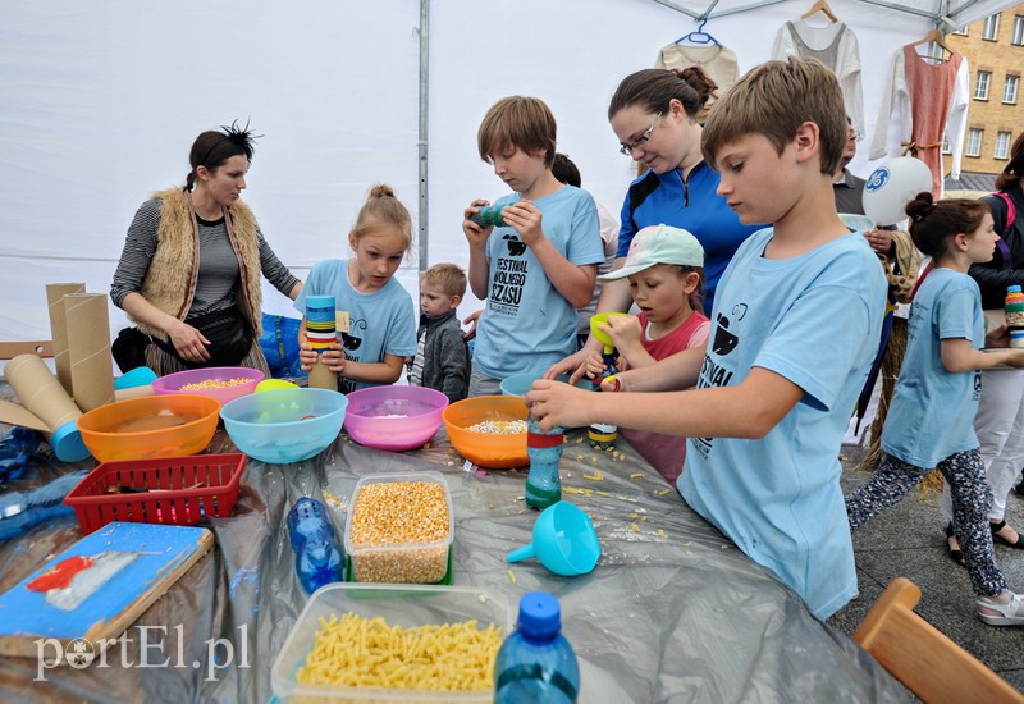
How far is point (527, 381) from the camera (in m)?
1.759
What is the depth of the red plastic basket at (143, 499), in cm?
110.6
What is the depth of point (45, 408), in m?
1.464
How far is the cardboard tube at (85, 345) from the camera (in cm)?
154.6
